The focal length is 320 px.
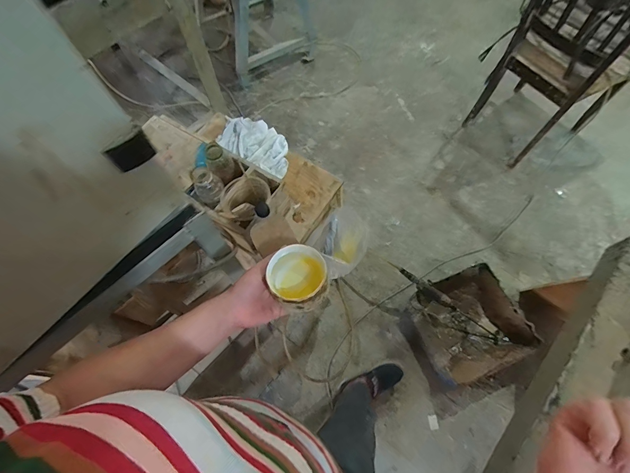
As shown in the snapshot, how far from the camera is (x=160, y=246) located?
502 millimetres

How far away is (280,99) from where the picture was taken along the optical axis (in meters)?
1.849

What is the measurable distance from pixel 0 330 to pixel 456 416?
52.11 inches

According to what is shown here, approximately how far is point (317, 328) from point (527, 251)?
1.016m

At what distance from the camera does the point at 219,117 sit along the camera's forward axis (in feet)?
3.415

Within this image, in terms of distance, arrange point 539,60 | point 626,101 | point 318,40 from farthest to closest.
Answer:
point 318,40 → point 626,101 → point 539,60

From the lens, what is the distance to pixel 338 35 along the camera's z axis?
2000mm

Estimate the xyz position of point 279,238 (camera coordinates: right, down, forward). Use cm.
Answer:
(-5.5, 0.3, 49.7)

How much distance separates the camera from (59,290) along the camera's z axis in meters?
0.384

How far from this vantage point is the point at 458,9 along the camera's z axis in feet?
6.920

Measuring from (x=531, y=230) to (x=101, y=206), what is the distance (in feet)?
5.590

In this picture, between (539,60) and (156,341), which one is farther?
(539,60)

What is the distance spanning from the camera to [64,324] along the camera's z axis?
0.451m

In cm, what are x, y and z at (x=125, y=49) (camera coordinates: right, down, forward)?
(-110.1, -108.8, 186.7)

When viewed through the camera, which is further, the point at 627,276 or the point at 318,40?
the point at 318,40

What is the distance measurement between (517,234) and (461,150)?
528mm

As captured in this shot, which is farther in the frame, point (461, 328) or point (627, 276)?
point (461, 328)

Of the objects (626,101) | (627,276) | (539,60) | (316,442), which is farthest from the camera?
(626,101)

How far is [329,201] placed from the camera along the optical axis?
3.068 feet

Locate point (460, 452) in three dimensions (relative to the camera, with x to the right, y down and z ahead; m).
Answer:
(0.509, 0.754, 1.126)

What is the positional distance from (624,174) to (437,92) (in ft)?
3.558

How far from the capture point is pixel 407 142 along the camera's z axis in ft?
5.725

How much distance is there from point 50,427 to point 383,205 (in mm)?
1473
